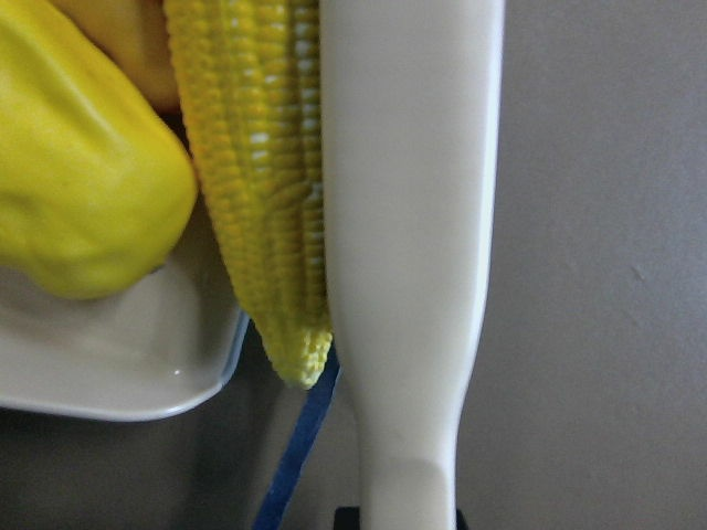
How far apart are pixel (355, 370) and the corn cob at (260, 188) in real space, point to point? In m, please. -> 0.048 m
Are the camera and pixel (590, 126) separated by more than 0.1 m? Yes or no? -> Yes
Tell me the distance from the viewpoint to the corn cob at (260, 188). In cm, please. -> 12.0 cm
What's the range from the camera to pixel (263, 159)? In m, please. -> 0.118 m
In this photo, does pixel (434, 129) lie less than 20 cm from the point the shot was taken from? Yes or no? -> Yes
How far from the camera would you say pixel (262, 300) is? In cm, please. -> 13.3 cm
